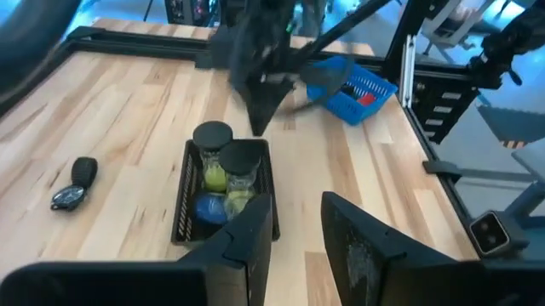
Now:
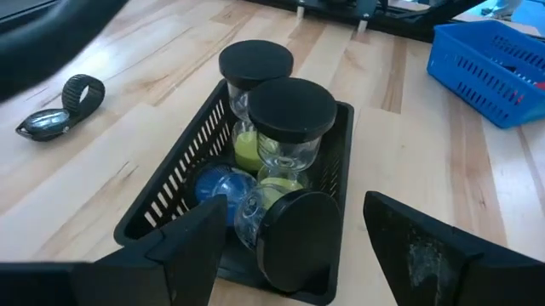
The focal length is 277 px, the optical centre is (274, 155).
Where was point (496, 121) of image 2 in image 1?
[350, 121]
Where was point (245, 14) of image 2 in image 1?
[170, 72]
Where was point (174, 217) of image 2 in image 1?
[188, 228]
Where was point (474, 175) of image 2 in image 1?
[341, 159]
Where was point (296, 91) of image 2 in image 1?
[241, 148]
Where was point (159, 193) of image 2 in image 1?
[180, 217]
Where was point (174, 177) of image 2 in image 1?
[183, 207]
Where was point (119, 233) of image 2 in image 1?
[173, 240]
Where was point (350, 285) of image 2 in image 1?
[288, 234]
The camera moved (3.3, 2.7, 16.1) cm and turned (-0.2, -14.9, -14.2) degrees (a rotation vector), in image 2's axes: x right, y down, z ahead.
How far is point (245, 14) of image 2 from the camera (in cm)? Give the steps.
Match in image 1: (170, 72)
Lens distortion: small
Without the rotation = (170, 72) rotated by (0.2, 14.9, 14.2) degrees = (268, 62)
Disparity in y = 62 - 14 = 48 px
Pixels from centre = 62 - 155 = -93 px
Depth = (focal length * move down - pixels from centre * move ahead) / disparity = (277 * 2.7 - (-93) * 16.1) / 48 = (747.9 - (-1497.3)) / 48 = 2245.2 / 48 = 46.8 cm
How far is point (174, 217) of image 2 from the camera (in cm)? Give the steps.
Match in image 1: (188, 228)
Lens distortion: small
Without the rotation = (188, 228) rotated by (0.2, 14.9, 14.2) degrees = (248, 210)
Disparity in x = 248 - 174 = 74 px
Pixels from centre = 248 - 274 = -26 px
Depth = (focal length * move right - pixels from centre * move ahead) / disparity = (277 * 3.3 - (-26) * 16.1) / 74 = (914.1 - (-418.6)) / 74 = 1332.7 / 74 = 18.0 cm
